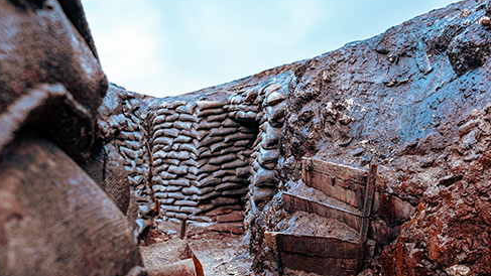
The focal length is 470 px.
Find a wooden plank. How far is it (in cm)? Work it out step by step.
Position in the image: (366, 219)
Edges: (356, 275), (374, 164)
Span in pixels = √((374 − 356)² + (275 − 164)²) = 112 px
True span ≈ 80.0 cm
Depth = focal length × true span / span in pixels = 470 × 80.0 / 112 = 335.7 cm
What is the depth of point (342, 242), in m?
3.430
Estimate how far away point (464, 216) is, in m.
2.762
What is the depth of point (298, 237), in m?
3.688
